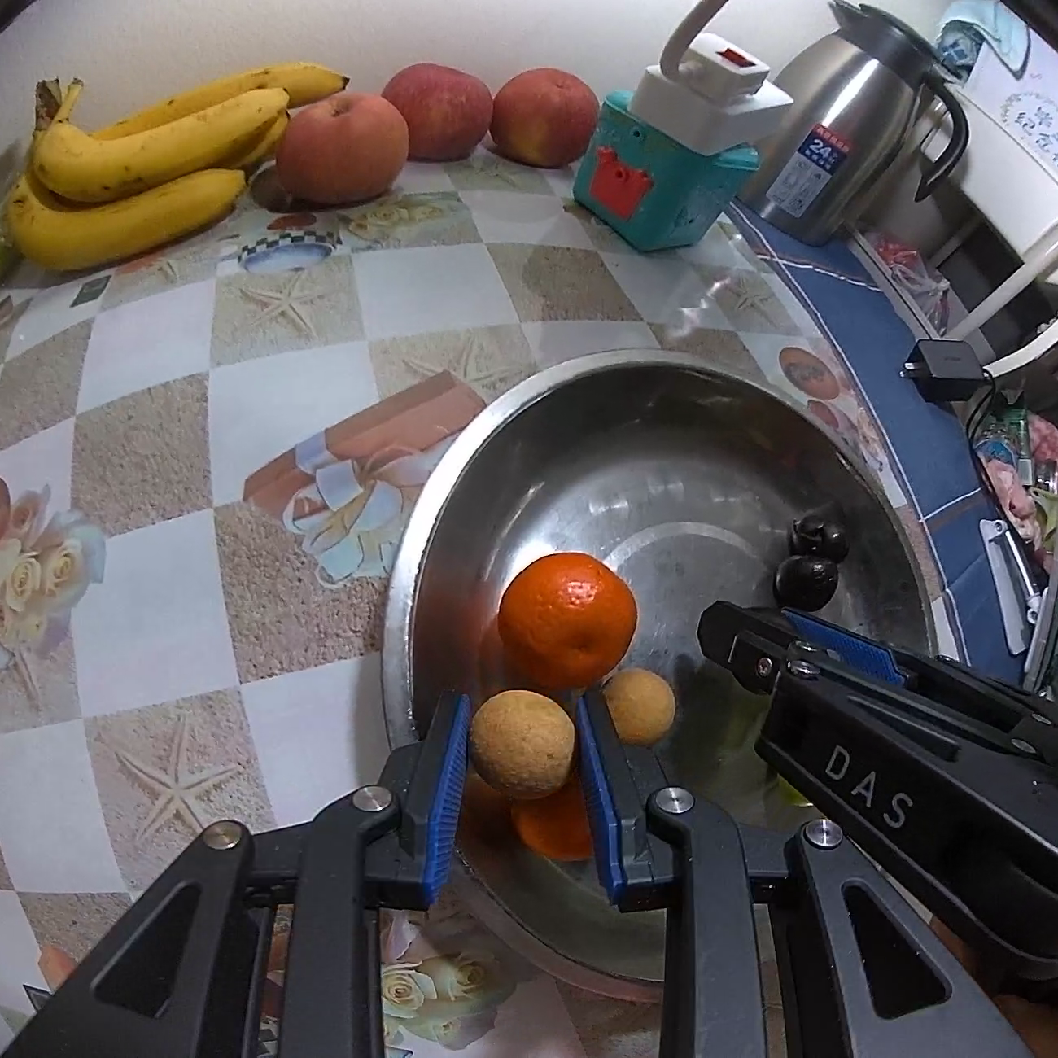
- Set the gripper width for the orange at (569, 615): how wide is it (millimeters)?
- About 38 millimeters
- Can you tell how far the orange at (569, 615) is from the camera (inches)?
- About 5.2 inches
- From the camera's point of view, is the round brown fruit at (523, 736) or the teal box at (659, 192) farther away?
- The teal box
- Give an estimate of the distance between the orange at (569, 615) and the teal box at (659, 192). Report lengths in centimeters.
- About 23.6 centimeters
